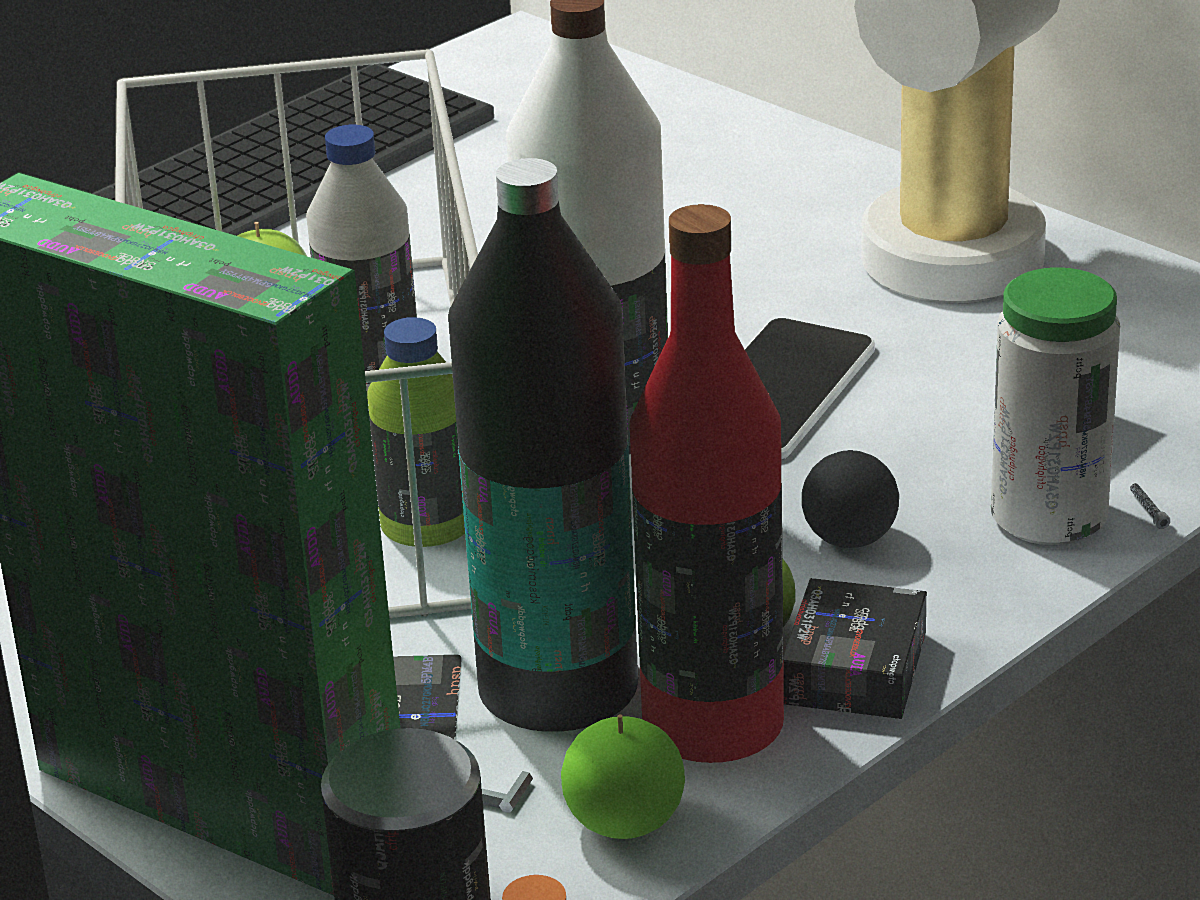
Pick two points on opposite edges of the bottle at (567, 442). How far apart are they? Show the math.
Actual size ≈ 8.6 cm
Opposite edges: (459, 451), (627, 438)
Apparent size = sqrt((627 - 459)^2 + (451 - 438)^2) = 169 px
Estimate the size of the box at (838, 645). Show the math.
Actual size ≈ 7.0 cm
Opposite edges: (789, 639), (919, 655)
Apparent size = sqrt((919 - 789)^2 + (655 - 639)^2) = 131 px
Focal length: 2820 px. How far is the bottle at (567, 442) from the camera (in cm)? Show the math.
Depth = focal length * actual size / apparent size = 2820 * 8.6 / 169 = 143.5 cm
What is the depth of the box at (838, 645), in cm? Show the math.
Depth = focal length * actual size / apparent size = 2820 * 7.0 / 131 = 150.7 cm
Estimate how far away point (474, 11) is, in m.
4.710
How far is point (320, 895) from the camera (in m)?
1.404
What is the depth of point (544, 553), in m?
1.447
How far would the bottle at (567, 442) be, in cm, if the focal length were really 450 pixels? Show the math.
Depth = focal length * actual size / apparent size = 450 * 8.6 / 169 = 22.9 cm
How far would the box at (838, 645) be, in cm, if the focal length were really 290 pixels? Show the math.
Depth = focal length * actual size / apparent size = 290 * 7.0 / 131 = 15.5 cm
